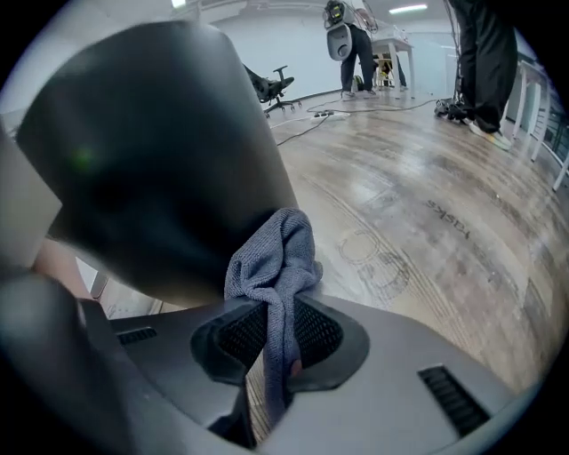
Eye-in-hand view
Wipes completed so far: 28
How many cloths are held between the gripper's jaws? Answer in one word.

One

Checking: how far is the grey cloth located at (x=276, y=254) from my camera right now? Measure in inches. A rough figure will do. Tell me briefly.

Looks like 4 inches.

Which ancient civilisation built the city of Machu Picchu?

The Inca

Depth of pixel (x=292, y=258) from the viewer? Measure in inches. A rough figure will do. Answer in a sentence.

It's roughly 4 inches from the lens.

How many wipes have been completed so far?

28 wipes

Pick the farther one: pixel (x=322, y=119) or pixel (x=357, y=211). Answer in a sentence.

That would be pixel (x=322, y=119).

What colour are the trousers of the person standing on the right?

The trousers of the person on the right are black.

Could you work out the distance between pixel (x=357, y=211) and the grey cloth located at (x=276, y=254)? Measure in inches. A rough figure will do. Answer in a sentence.

It's about 7 inches.

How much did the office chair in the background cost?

I can't tell from the photo what the office chair cost.

